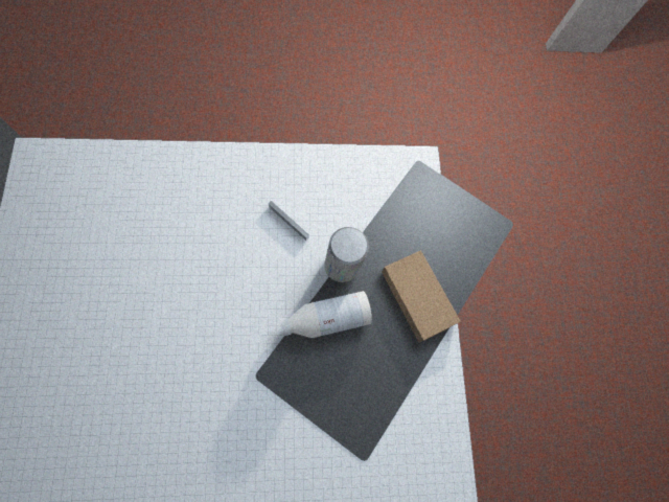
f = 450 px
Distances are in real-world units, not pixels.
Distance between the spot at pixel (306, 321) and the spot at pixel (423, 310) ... 21.1cm
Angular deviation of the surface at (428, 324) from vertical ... 90 degrees
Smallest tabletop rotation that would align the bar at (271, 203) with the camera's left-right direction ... 42 degrees
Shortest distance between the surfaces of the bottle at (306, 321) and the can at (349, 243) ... 2.9cm
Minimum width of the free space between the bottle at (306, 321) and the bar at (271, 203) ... 12.6cm
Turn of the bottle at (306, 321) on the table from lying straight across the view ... 14 degrees
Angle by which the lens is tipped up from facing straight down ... 19 degrees
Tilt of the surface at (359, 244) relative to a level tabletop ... 0 degrees
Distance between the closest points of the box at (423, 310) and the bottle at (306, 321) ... 5.7cm
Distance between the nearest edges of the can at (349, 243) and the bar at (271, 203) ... 4.9cm
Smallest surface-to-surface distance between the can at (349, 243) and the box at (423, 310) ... 4.3cm
